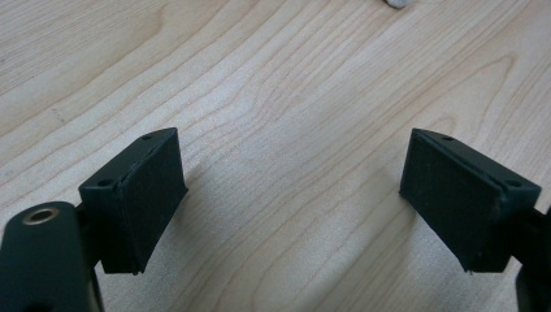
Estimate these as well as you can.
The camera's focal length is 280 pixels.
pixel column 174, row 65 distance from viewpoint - 122 millimeters
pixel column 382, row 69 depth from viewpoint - 122 millimeters
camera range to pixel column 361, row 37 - 130 millimeters
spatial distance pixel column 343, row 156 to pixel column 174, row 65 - 81 millimeters
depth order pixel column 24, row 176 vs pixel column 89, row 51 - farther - pixel column 89, row 51
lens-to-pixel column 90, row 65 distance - 122 millimeters
